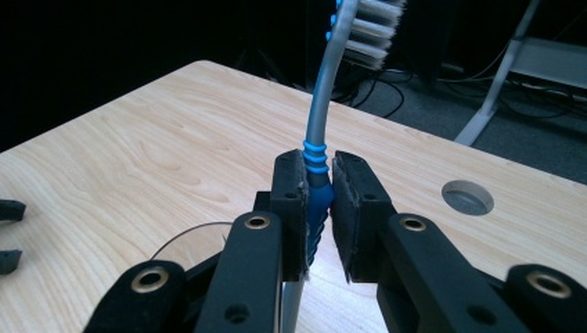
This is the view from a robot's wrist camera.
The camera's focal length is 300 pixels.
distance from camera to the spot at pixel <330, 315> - 23.8 cm.
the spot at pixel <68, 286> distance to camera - 27.2 cm.
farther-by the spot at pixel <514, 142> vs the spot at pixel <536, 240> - 107.9 cm.
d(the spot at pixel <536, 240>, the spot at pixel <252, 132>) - 34.0 cm.
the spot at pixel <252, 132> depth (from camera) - 42.7 cm.
